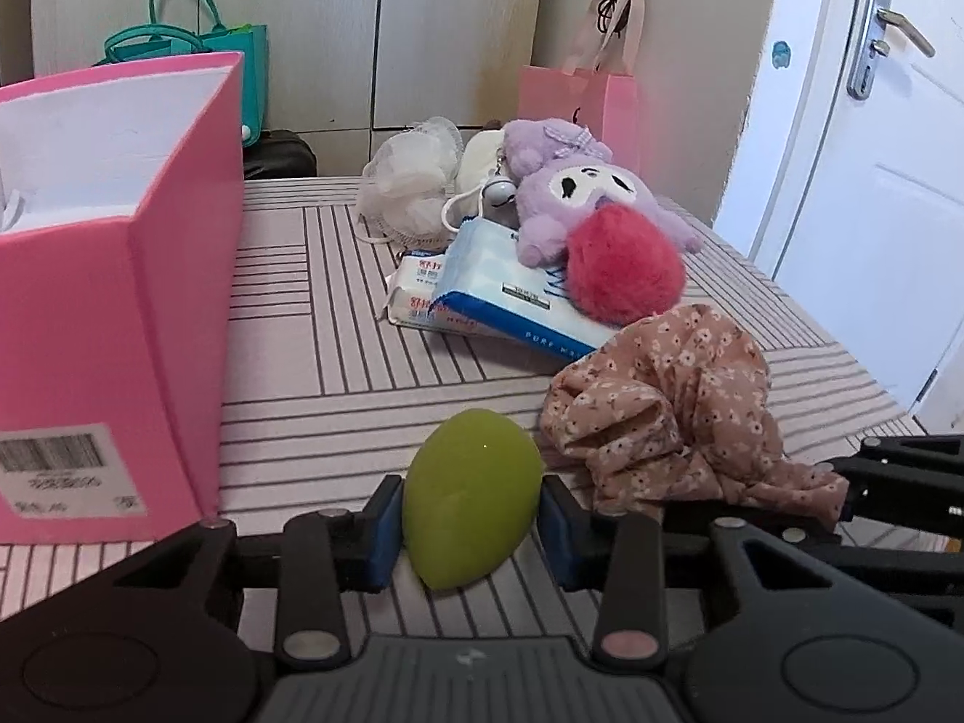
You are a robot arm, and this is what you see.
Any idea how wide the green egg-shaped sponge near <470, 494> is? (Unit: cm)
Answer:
~3.9 centimeters
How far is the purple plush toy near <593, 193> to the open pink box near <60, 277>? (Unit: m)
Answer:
~0.237 meters
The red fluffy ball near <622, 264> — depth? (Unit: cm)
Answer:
~21.8 centimeters
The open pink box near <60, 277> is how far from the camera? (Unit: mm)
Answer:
~88 millimeters
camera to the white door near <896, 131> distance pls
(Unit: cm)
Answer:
~58.7 centimeters
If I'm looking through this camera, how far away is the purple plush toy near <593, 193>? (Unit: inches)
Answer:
~10.2 inches
